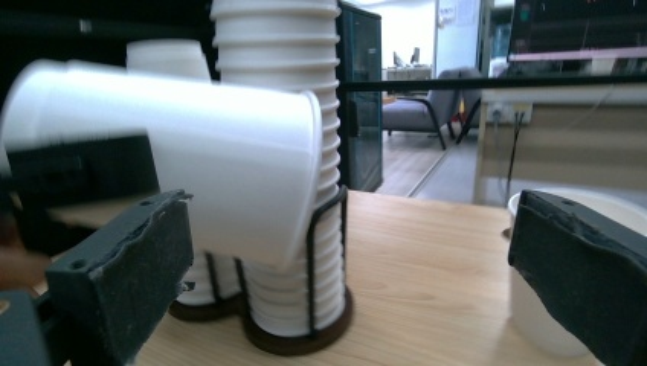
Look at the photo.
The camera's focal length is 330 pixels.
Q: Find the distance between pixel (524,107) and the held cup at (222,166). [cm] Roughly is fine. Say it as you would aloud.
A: One hundred fifty-seven centimetres
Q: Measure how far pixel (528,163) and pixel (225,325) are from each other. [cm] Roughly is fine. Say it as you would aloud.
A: One hundred fifty-four centimetres
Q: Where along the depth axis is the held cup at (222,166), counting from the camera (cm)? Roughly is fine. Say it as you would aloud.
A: Fourteen centimetres
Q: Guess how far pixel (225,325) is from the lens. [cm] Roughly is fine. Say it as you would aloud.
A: Thirty-one centimetres
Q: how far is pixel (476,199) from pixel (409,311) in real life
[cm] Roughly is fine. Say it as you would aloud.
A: One hundred fifty-three centimetres
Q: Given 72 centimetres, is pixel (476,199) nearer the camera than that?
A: No
